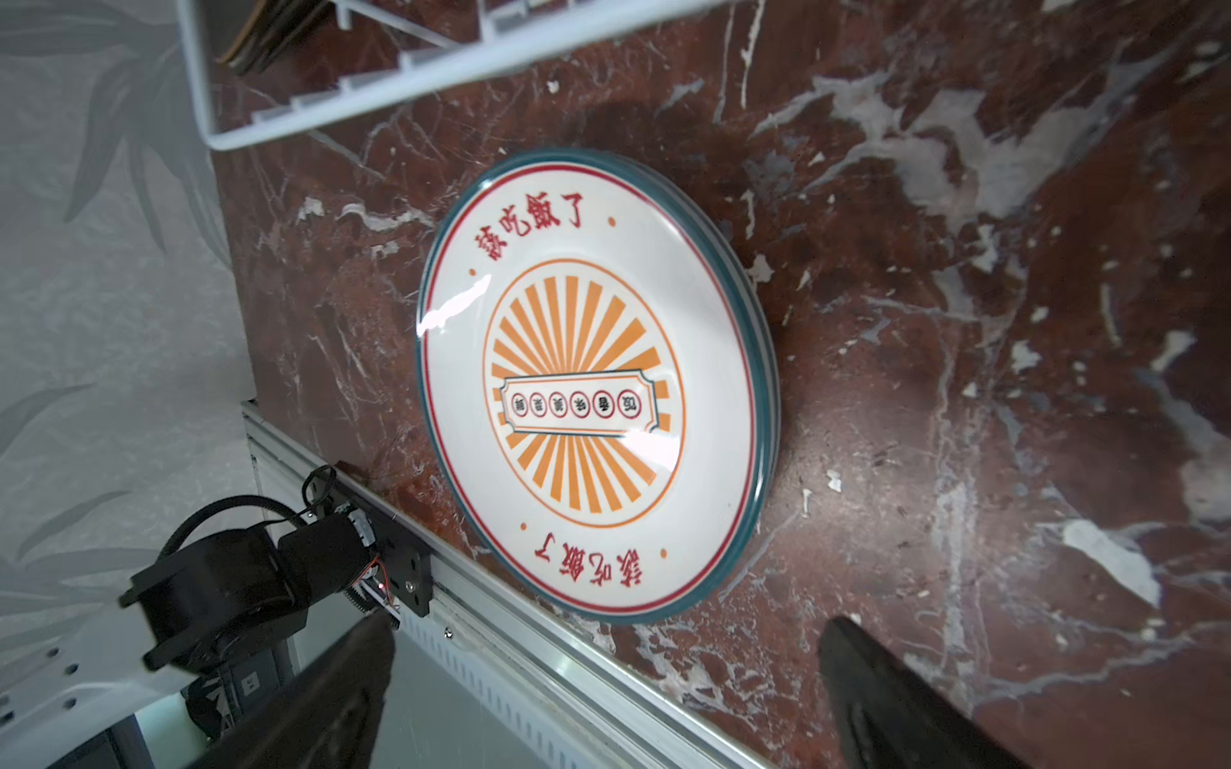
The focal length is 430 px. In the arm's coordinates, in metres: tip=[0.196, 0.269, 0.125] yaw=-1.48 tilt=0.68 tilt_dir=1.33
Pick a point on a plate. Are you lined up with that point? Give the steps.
Plate: pixel (600, 375)
Where the gripper would land if it went straight down: (734, 481)
Error right in the picture ≈ -0.069 m
Error up in the picture ≈ 0.026 m
Picture right, in the arm's axes = (cos(yaw), sin(yaw)) = (cos(-1.48), sin(-1.48)) = (0.091, -0.996)
Picture up, in the arm's axes = (-sin(yaw), cos(yaw)) = (0.996, 0.091)
Move = error right × picture right + error up × picture up = -0.069 × (0.091, -0.996) + 0.026 × (0.996, 0.091) = (0.020, 0.071) m
New position = tip + move = (0.196, 0.269) + (0.020, 0.071) = (0.216, 0.340) m
Distance to move = √(0.020² + 0.071²) = 0.074 m
Lined up (within 0.02 m)? 0.074 ≥ 0.02, so no
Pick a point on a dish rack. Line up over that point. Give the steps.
Dish rack: pixel (527, 33)
Where the gripper would land if it went straight down: (734, 481)
Error right in the picture ≈ -0.013 m
Error up in the picture ≈ 0.109 m
Picture right, in the arm's axes = (cos(yaw), sin(yaw)) = (cos(-1.48), sin(-1.48)) = (0.091, -0.996)
Picture up, in the arm's axes = (-sin(yaw), cos(yaw)) = (0.996, 0.091)
Move = error right × picture right + error up × picture up = -0.013 × (0.091, -0.996) + 0.109 × (0.996, 0.091) = (0.107, 0.023) m
New position = tip + move = (0.196, 0.269) + (0.107, 0.023) = (0.303, 0.292) m
Distance to move = √(0.107² + 0.023²) = 0.109 m
Lined up already (within 0.02 m)? 0.109 ≥ 0.02, so no
